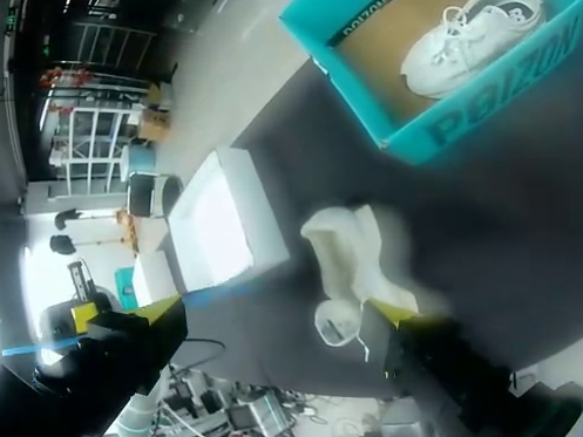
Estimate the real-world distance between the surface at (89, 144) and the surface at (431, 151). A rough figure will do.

4422mm.

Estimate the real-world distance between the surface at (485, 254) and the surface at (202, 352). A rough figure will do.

1088mm.

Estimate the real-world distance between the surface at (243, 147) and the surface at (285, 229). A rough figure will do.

249mm.

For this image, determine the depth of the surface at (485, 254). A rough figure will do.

277mm.

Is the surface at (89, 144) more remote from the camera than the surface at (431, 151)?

Yes.

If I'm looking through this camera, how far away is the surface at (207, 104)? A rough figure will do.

2186mm.

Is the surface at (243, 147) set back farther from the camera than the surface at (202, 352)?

No.

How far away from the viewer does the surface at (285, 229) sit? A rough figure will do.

539mm.

